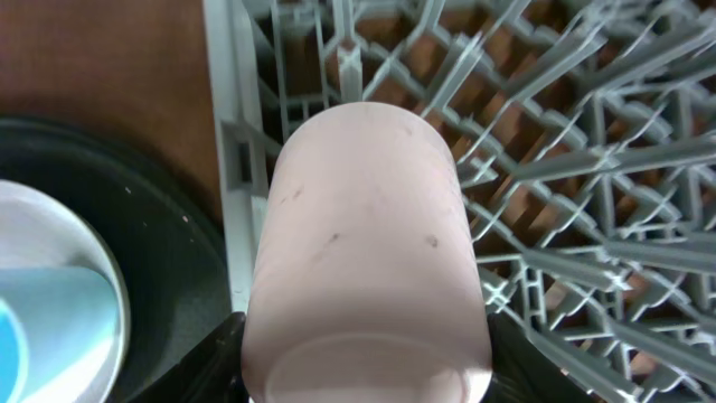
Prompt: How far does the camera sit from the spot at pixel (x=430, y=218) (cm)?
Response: 8.9 cm.

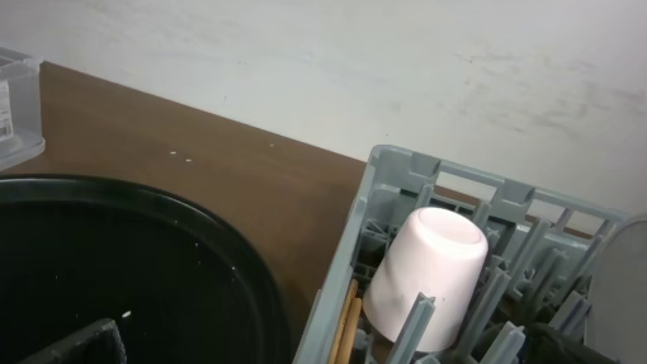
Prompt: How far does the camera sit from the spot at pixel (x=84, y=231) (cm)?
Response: 35.8 cm.

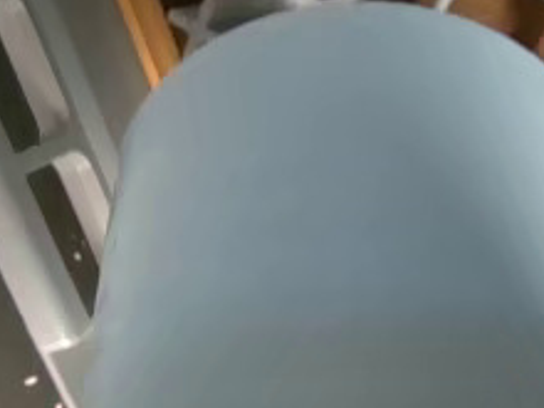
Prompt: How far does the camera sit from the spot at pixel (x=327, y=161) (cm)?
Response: 8.4 cm.

